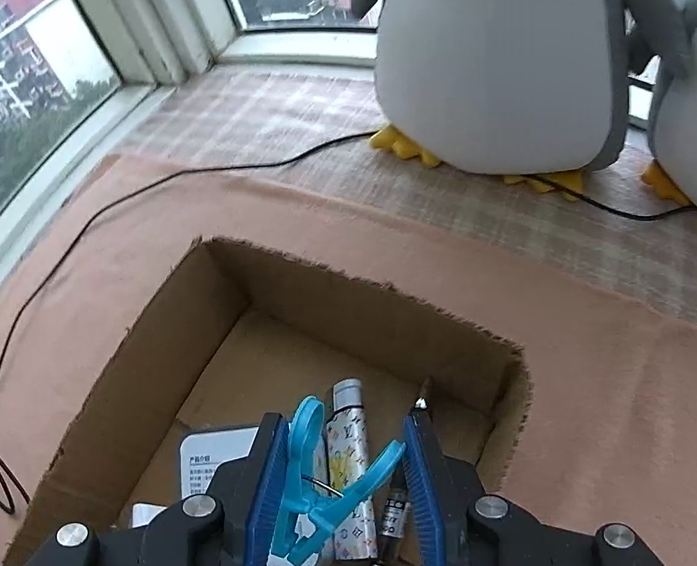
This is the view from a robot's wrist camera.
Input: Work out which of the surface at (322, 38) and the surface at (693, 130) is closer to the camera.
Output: surface at (693, 130)
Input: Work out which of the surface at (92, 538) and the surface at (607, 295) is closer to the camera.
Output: surface at (92, 538)
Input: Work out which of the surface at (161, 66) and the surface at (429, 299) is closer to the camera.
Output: surface at (429, 299)
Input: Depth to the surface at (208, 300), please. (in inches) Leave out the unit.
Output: 8.8
